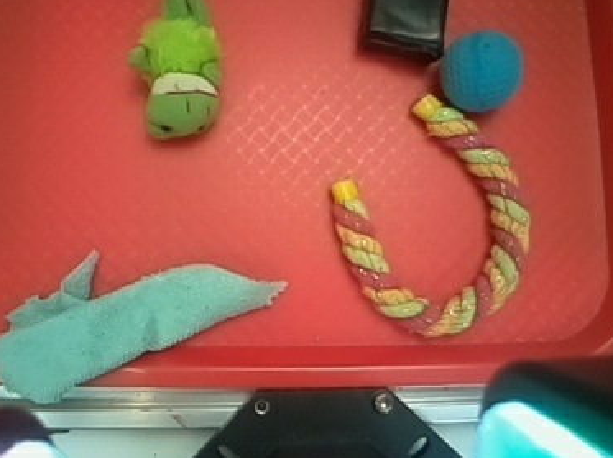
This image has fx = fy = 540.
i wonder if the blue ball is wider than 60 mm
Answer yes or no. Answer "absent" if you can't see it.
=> No
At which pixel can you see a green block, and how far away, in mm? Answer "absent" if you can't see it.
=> absent
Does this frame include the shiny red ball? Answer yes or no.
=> No
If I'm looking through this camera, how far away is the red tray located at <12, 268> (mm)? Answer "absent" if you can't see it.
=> 285
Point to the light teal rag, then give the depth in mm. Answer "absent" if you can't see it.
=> <117, 330>, 267 mm
